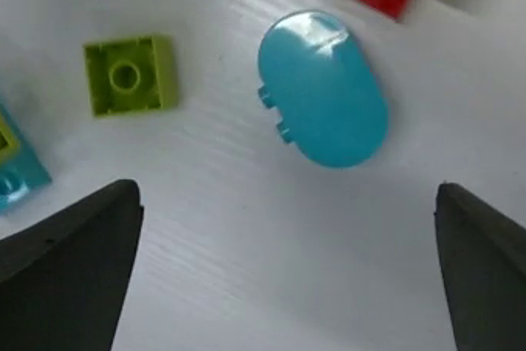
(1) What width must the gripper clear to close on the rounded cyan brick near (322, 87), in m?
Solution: 0.04
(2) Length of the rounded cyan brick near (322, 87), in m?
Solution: 0.06
